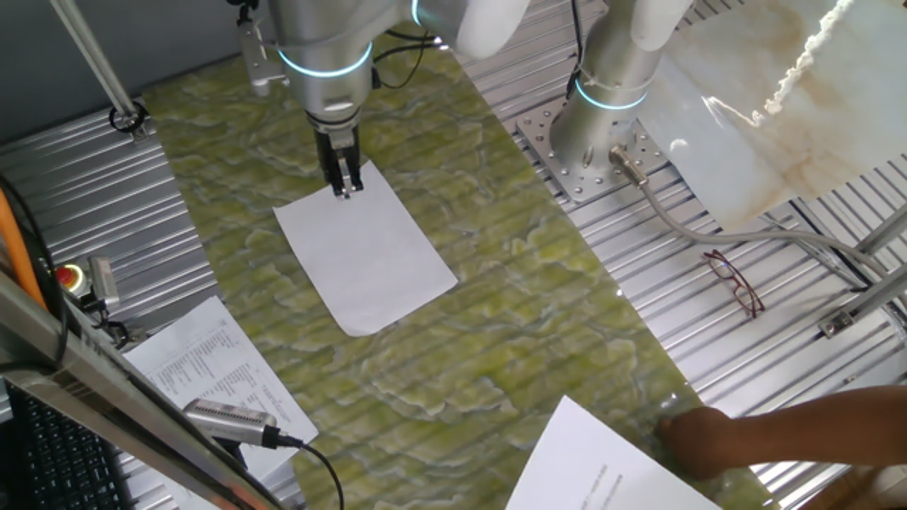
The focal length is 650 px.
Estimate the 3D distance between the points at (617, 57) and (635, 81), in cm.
6.2
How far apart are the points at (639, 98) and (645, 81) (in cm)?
4.2
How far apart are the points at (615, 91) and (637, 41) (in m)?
0.107
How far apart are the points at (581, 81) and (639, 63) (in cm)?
11.4
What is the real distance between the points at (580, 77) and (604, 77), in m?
0.061
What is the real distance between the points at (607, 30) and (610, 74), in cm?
7.3
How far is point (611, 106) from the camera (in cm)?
108.8
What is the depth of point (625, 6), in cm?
91.6
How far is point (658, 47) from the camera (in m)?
0.991
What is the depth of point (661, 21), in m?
0.927
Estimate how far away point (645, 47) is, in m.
0.975
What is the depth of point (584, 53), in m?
1.058
